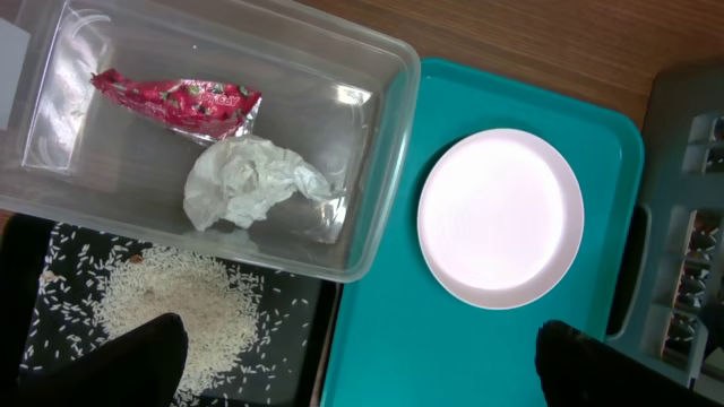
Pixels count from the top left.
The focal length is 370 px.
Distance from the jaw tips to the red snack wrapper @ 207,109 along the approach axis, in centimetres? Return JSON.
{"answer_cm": 25.9}
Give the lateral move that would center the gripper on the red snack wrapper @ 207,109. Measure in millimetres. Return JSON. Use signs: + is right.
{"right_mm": -139}
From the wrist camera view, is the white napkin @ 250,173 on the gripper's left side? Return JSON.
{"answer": true}
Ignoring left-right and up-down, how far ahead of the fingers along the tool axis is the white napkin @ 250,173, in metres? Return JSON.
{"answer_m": 0.232}
